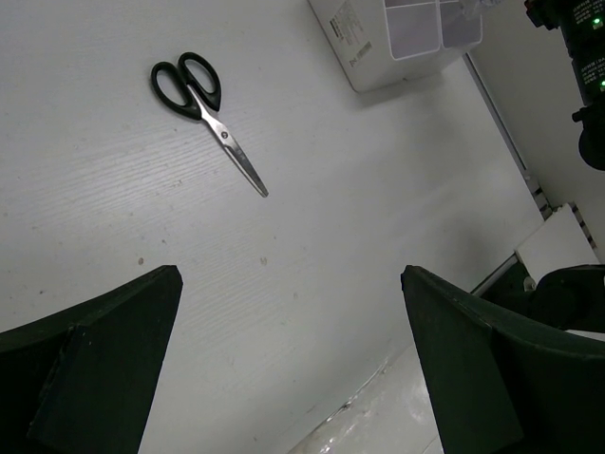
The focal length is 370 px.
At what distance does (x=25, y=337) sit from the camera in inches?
3.03

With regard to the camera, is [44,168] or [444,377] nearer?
[444,377]

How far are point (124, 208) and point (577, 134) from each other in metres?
0.67

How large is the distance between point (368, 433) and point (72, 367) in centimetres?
34.4

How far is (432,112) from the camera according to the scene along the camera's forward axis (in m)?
0.53

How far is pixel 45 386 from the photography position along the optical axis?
2.86 inches

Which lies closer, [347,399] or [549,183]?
[347,399]

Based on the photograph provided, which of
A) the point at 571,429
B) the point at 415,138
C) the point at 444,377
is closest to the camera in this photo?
the point at 571,429

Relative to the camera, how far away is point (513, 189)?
0.57 m

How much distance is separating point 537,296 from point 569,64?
39.7 cm

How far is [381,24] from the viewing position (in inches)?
15.48

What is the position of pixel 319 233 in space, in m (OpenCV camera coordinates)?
(0.018, 0.007, 0.390)

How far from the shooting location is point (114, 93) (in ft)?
1.07

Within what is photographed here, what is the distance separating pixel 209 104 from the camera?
14.26 inches

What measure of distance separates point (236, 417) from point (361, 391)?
128mm

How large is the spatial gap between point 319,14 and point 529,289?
1.533 ft

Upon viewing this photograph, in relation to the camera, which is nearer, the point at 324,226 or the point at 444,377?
the point at 444,377

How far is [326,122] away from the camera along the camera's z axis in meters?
0.43

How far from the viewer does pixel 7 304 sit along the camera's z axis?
25.8 cm

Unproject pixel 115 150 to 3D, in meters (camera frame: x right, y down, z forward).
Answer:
(-0.159, -0.065, 0.316)

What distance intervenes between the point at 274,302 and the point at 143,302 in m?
0.24

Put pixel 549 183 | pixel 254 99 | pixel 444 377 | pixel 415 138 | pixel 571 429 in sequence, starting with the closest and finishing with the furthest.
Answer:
1. pixel 571 429
2. pixel 444 377
3. pixel 254 99
4. pixel 415 138
5. pixel 549 183

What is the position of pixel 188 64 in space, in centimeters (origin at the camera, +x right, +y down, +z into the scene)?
(-11.2, -16.0, 36.6)
